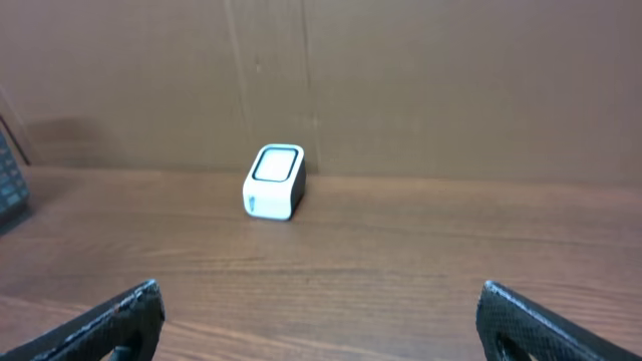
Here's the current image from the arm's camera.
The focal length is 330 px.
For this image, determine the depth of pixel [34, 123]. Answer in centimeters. It's roughly 83.8 centimeters from the lens.
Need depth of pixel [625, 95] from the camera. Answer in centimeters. Looks like 51.0 centimeters.
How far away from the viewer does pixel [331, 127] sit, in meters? Estimated at 0.649 meters.
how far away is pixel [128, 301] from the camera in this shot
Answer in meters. I'd say 0.079 meters.
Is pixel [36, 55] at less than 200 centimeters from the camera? yep
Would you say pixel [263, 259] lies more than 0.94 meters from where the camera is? nope
